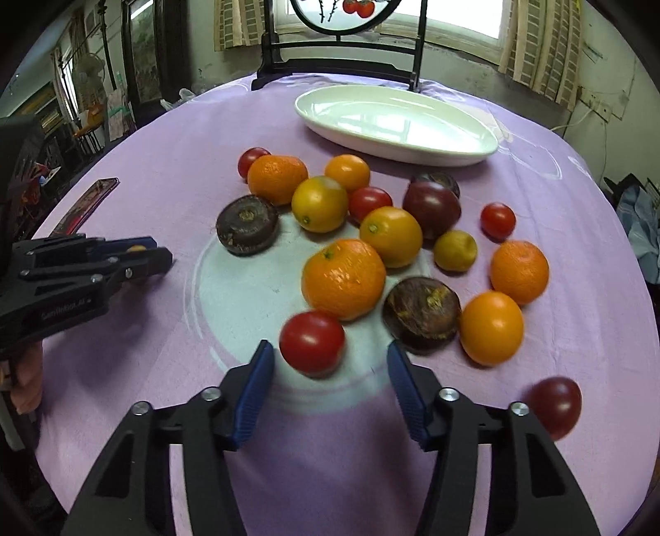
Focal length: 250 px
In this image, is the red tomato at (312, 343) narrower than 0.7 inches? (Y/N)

N

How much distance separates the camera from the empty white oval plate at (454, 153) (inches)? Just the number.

7.2

